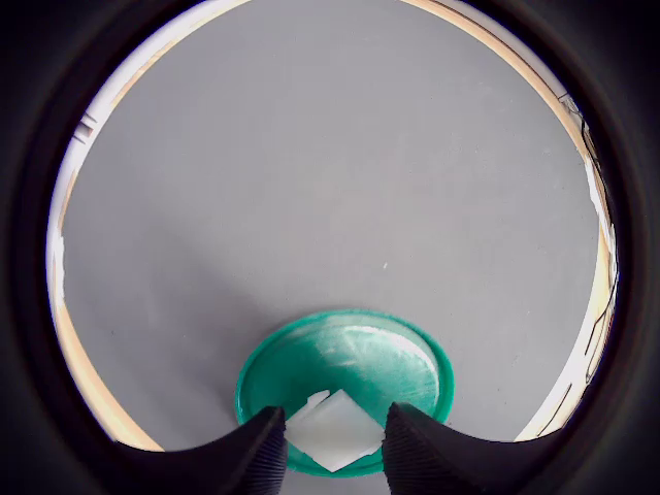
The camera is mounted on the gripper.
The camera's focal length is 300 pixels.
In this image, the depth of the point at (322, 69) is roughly 11 centimetres.
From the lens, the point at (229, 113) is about 10 centimetres away.
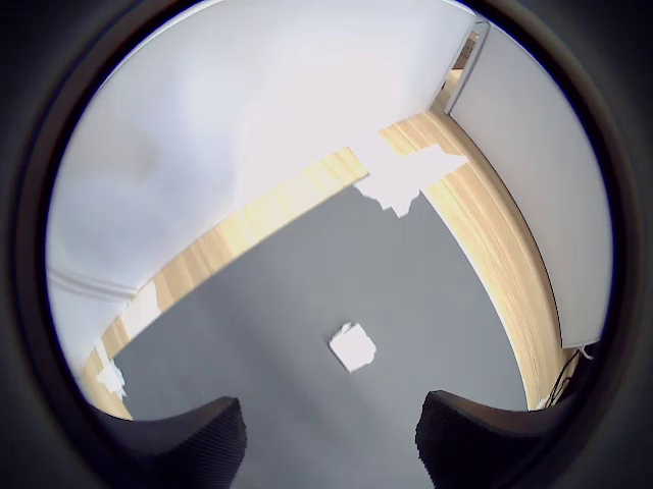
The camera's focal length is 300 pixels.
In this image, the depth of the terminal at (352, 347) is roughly 20 centimetres.
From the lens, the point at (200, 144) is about 13 centimetres away.
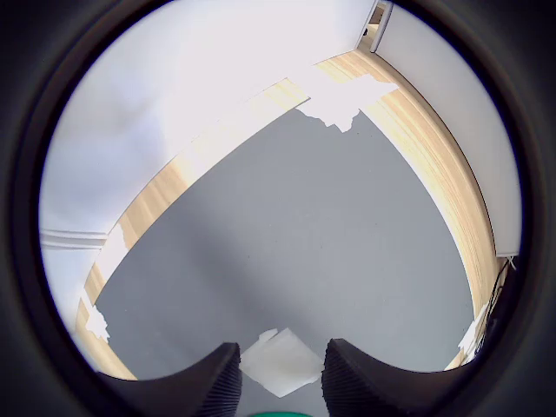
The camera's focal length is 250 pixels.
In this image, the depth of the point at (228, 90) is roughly 16 centimetres.
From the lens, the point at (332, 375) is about 6 centimetres away.
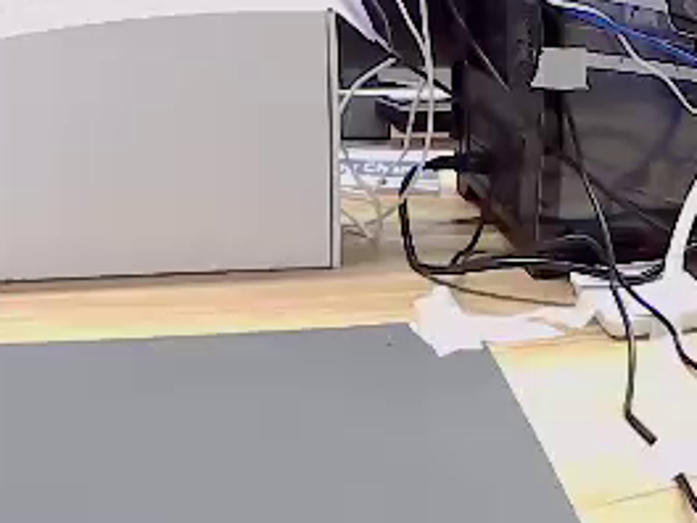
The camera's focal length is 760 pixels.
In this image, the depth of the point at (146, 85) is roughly 48 centimetres.
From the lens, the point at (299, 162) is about 52 centimetres away.
